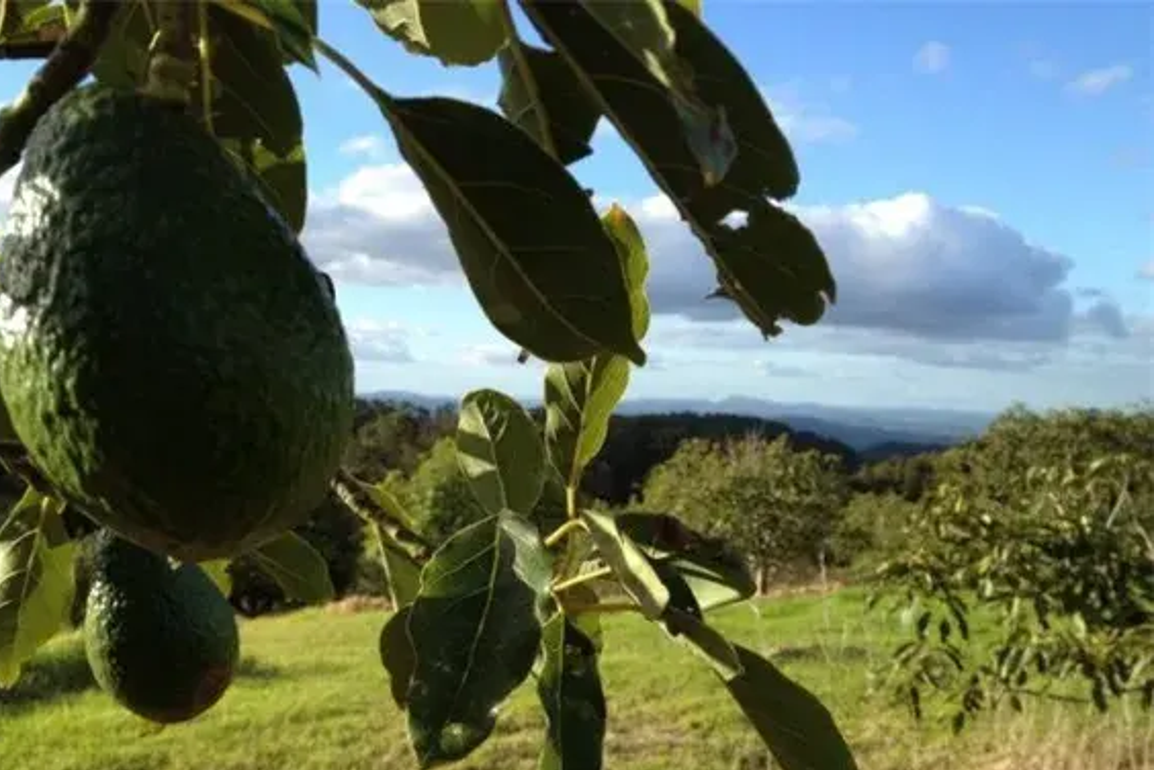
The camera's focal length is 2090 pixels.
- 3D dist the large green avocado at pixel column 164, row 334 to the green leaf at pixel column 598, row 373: 25.1 cm.
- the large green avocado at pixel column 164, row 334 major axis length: 11.5 cm.
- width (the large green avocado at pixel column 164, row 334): 7.9 cm.
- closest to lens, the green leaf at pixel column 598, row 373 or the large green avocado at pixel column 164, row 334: The large green avocado.
